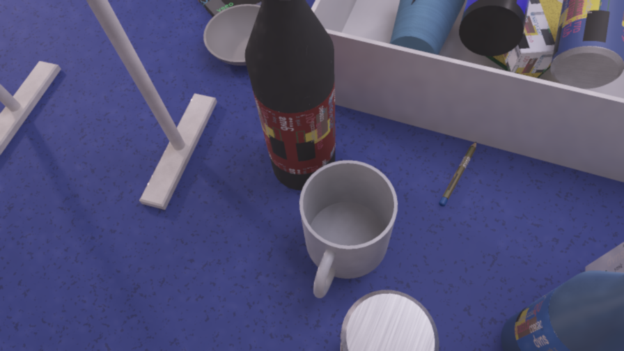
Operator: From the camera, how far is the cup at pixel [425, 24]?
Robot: 54.5 cm
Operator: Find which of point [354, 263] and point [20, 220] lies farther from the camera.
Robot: point [20, 220]
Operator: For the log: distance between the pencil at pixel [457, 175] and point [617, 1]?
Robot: 23.7 cm
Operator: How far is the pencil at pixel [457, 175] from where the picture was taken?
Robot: 52.4 cm
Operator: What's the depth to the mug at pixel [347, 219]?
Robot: 50.8 cm
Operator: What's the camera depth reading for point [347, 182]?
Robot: 47.7 cm
